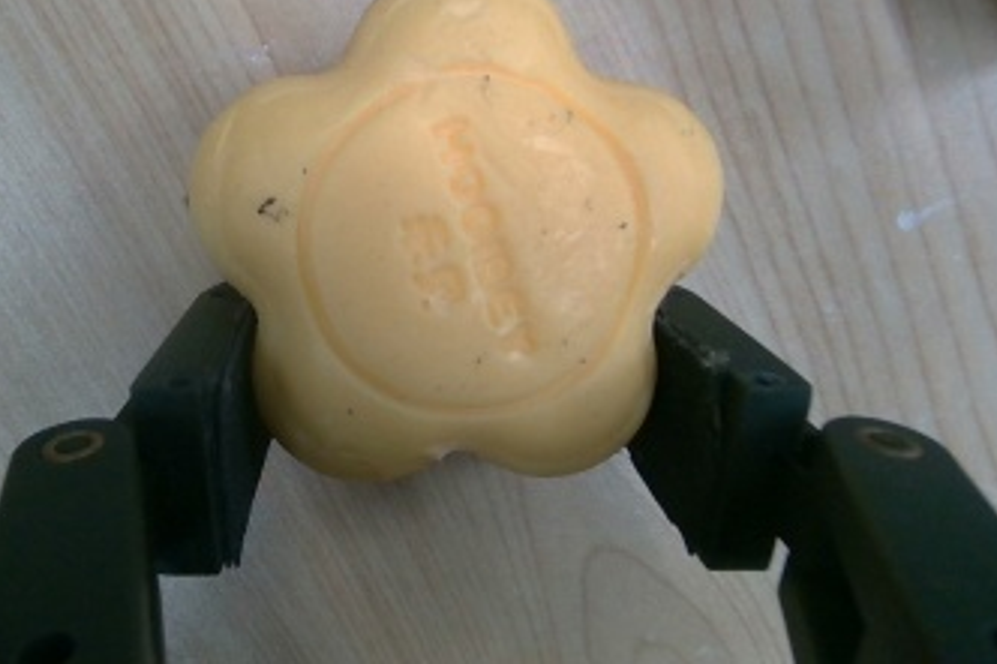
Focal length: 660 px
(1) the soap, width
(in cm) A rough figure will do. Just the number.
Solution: 6
